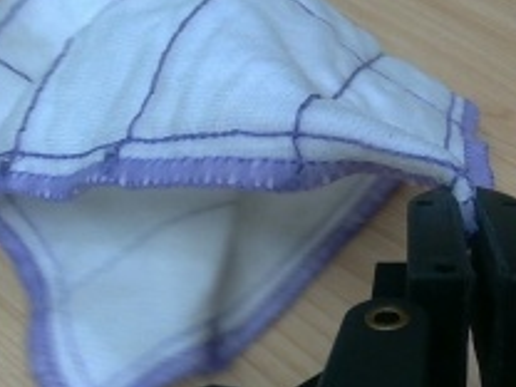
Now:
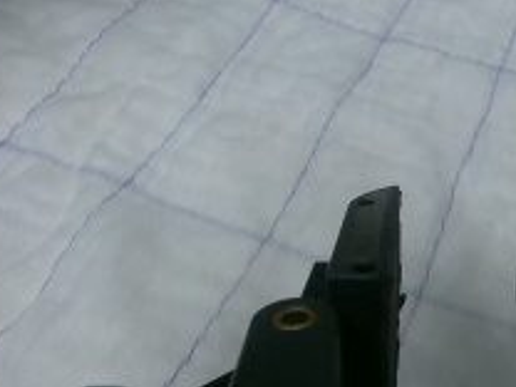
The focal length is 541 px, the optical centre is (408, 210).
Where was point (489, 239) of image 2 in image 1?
hidden
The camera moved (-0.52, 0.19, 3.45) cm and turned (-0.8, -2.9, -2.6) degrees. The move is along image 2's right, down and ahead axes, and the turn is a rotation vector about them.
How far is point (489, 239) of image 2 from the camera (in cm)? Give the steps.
In image 1: hidden, so can't triangulate
Estimated depth ≈ 15.8 cm
